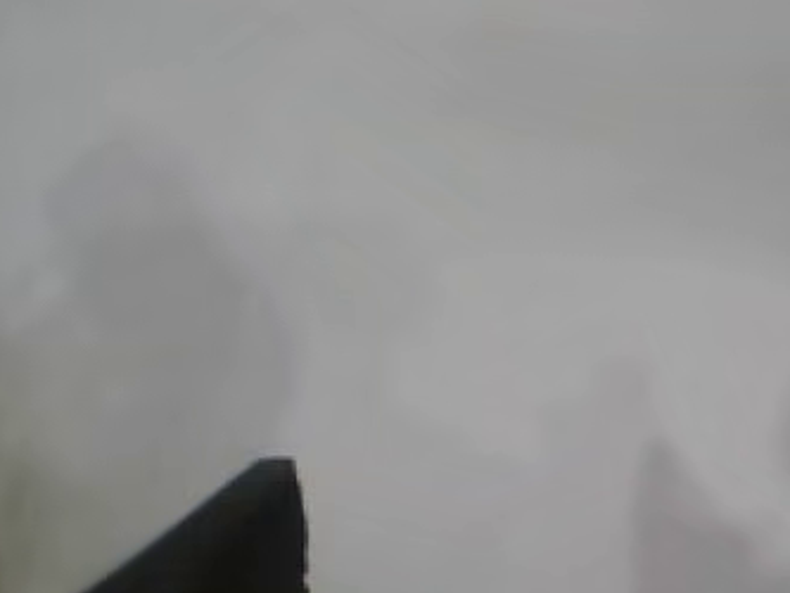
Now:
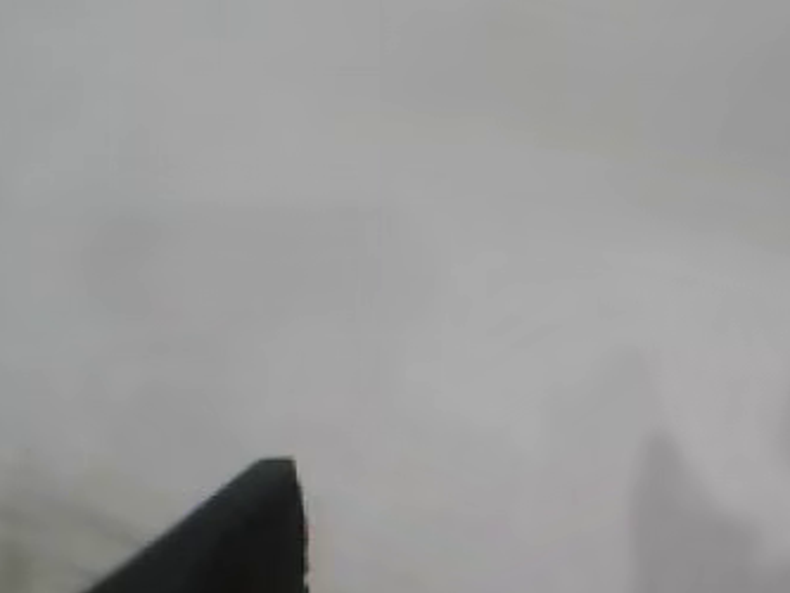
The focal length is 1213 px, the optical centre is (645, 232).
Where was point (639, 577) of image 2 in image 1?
[635, 587]
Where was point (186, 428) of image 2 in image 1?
[177, 438]
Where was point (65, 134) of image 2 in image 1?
[56, 143]
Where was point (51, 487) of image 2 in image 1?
[39, 498]
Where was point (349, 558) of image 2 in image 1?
[343, 569]
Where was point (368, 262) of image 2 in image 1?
[363, 271]
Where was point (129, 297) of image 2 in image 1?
[120, 307]
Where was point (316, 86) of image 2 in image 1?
[311, 96]
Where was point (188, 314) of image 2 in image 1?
[180, 324]
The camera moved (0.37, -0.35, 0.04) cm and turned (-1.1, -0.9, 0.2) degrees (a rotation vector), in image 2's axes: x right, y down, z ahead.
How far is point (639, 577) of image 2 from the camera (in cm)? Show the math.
Match in image 1: (635, 587)
Lens distortion: small
With the camera's turn undone = (635, 587) rotated by (1.1, 0.9, -0.2) degrees = (655, 562)
Disparity in x = 655 − 639 = 16 px
Pixels from centre = 655 − 645 = 10 px
Depth = (focal length × move right − pixels from centre × move ahead) / disparity = (1213 × 0.37 − 10 × 0.04) / 16 = (448.81 − 0.4) / 16 = 448.41 / 16 = 28.0 cm
